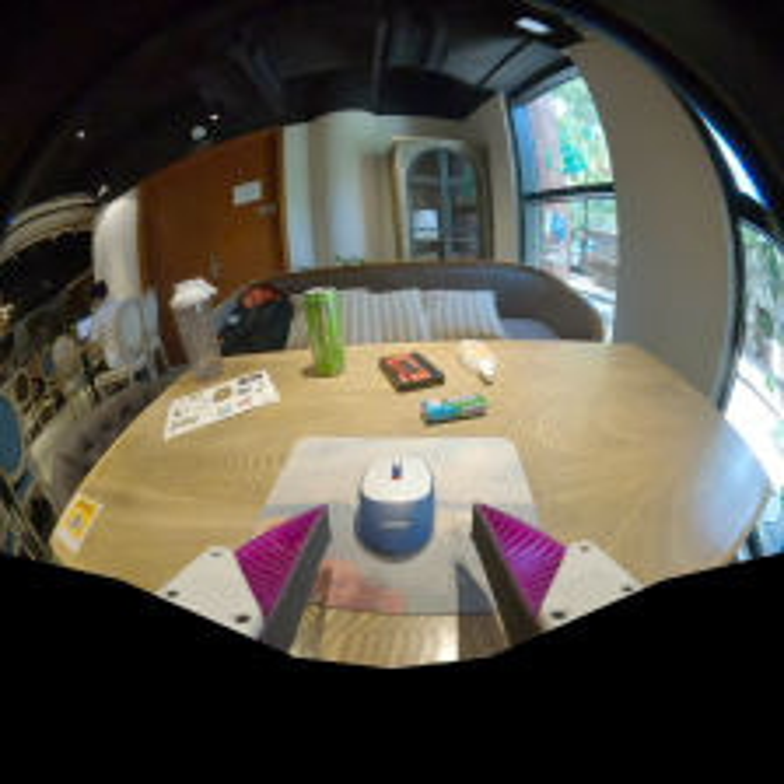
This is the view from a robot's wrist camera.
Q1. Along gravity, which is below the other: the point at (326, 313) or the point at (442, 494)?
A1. point at (442, 494)

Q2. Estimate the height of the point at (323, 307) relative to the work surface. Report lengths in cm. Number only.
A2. 12.3

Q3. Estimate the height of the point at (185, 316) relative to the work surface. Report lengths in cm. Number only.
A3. 14.5

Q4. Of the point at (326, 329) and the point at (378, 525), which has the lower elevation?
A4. point at (378, 525)

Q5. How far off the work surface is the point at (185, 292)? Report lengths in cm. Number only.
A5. 19.4

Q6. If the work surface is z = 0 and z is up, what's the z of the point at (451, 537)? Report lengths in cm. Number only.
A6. 0.0

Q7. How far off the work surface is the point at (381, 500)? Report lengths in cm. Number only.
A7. 4.4

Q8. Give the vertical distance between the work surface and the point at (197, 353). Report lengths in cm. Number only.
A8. 6.2

